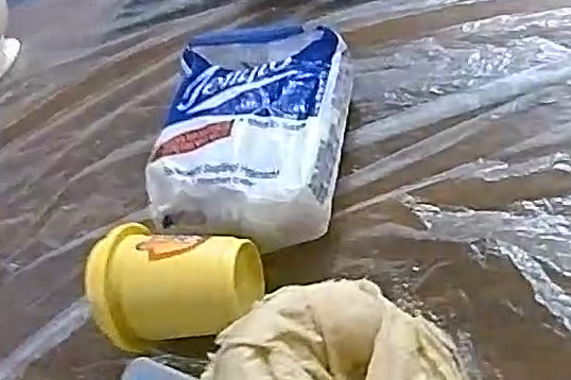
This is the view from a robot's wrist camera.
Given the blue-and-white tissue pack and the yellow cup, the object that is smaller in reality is the yellow cup.
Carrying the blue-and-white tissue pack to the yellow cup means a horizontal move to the left in the frame.
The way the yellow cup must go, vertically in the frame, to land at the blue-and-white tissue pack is up.
